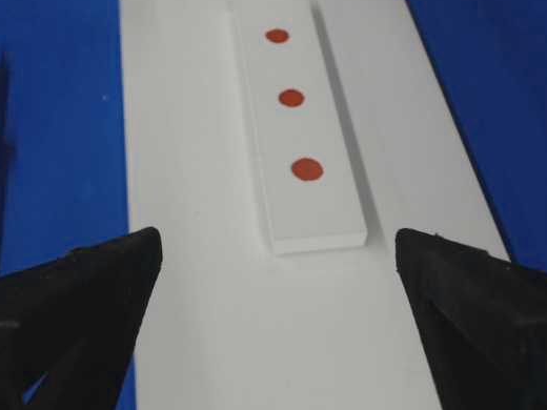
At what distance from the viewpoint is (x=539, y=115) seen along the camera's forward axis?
1.566ft

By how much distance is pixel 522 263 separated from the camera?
0.41 m

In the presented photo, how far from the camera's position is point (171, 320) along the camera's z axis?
1.232 ft

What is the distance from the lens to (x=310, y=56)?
477 mm

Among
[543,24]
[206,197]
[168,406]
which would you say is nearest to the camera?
[168,406]

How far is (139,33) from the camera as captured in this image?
0.52 m

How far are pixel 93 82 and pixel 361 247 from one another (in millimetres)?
224

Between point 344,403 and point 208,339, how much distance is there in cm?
8.0

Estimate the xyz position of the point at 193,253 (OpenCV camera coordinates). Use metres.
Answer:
(-0.047, 0.029, 0.401)

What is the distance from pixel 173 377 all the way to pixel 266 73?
217mm

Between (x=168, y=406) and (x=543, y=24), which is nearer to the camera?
(x=168, y=406)

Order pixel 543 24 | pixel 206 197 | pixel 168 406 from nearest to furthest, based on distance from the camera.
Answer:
1. pixel 168 406
2. pixel 206 197
3. pixel 543 24

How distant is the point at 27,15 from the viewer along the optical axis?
52.3 cm

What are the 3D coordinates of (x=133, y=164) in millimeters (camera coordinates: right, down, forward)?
(-90, -26, 440)

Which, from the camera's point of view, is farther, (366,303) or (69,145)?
(69,145)

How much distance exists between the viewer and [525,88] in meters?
0.49

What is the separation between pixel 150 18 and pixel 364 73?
169 mm

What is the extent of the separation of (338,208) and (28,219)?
7.29 inches

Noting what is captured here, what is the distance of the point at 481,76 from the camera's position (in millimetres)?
499

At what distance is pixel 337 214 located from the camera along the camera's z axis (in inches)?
15.71

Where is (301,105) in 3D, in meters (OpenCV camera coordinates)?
(0.018, -0.065, 0.449)

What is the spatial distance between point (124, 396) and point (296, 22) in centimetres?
28.8

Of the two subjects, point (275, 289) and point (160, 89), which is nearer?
point (275, 289)
